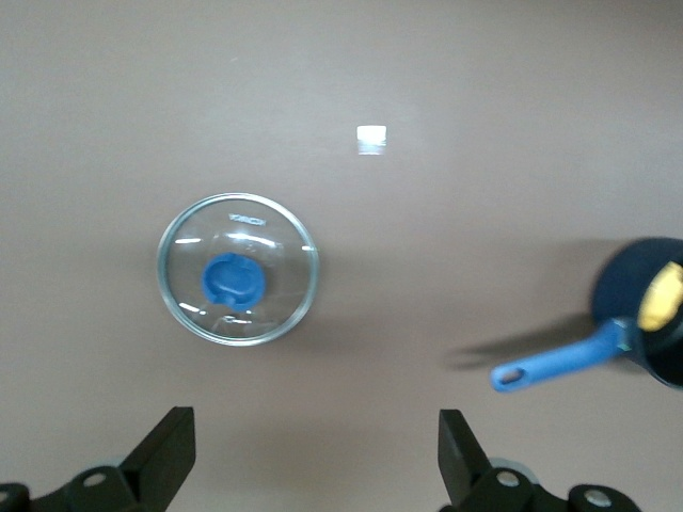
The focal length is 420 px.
The end effector points straight at the blue knob at (233, 280) after shifting 10.0 cm left and 2.2 cm up.
For the fingertips to be even with the blue knob at (233, 280), the arm must advance 24.4 cm.
Laterally, the handle at (610, 340) lies away from the gripper tips by 29.1 cm right.
To be level with the handle at (610, 340), the gripper must still advance 26.7 cm.
